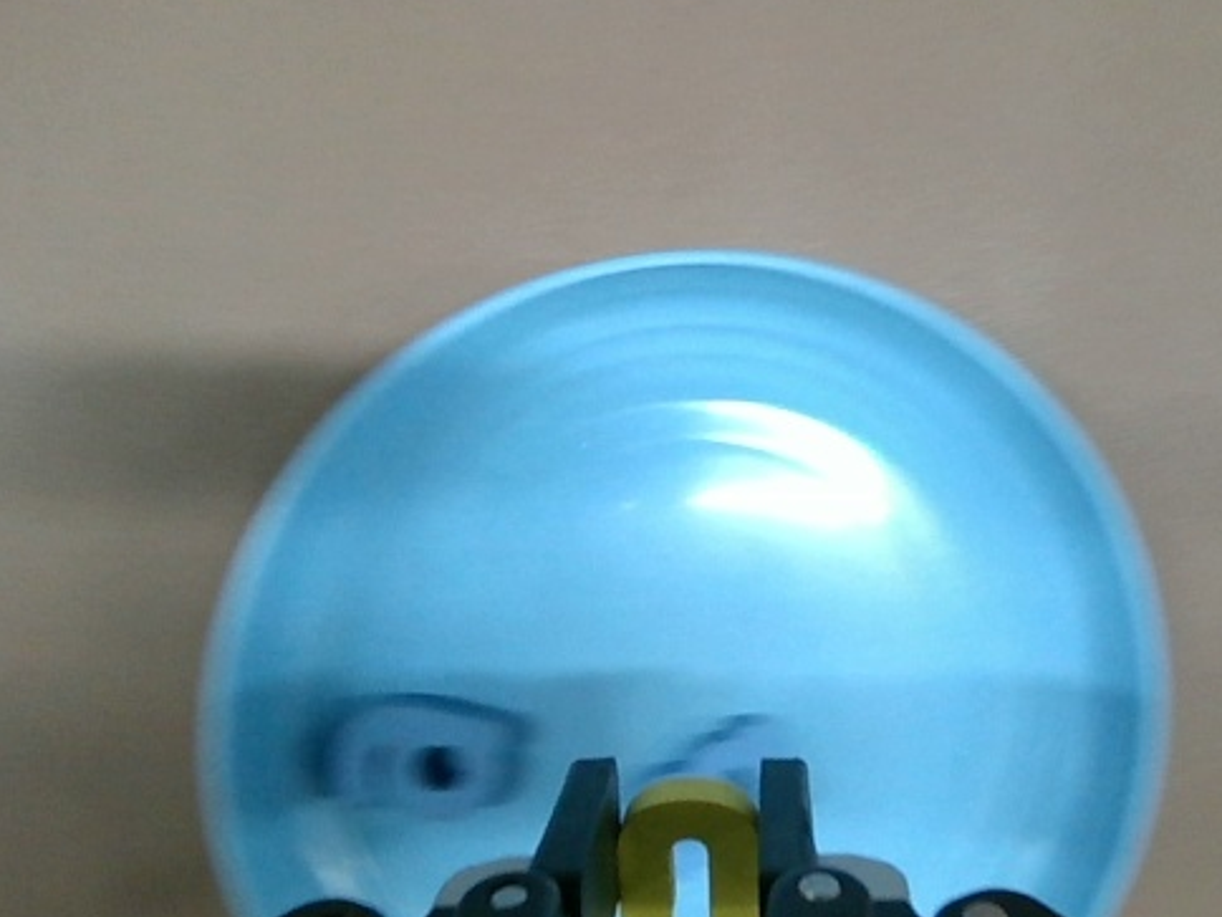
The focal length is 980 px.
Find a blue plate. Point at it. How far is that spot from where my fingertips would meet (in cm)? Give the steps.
Where the fingertips would meet: at (688, 809), depth ≈ 16.4 cm
Blue plate: at (688, 511), depth ≈ 21.6 cm
Forward = object depth - fingertip depth = 21.6 - 16.4 = 5.2 cm
Right of the fingertips ≈ -0.4 cm
Down from the fingertips ≈ -4.7 cm
Distance = sqrt(forward^2 + right^2 + down^2) = sqrt(5.2^2 + (-0.4)^2 + (-4.7)^2) = 7.0 cm
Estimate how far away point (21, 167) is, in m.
0.197
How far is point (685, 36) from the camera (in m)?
0.216
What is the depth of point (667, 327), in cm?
20.5
